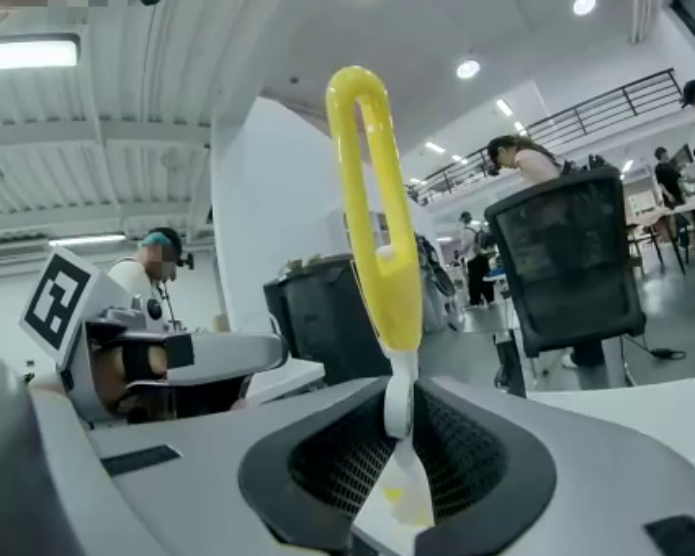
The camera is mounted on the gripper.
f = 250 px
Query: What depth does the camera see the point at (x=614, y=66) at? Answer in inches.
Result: 82.7
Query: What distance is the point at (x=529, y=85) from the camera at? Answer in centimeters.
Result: 372.6
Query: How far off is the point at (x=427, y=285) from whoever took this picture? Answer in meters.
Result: 2.966
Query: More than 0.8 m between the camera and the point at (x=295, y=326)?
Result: Yes.
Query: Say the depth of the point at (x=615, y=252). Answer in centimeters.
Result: 52.3
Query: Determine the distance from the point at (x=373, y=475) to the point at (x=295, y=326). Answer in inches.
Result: 70.0
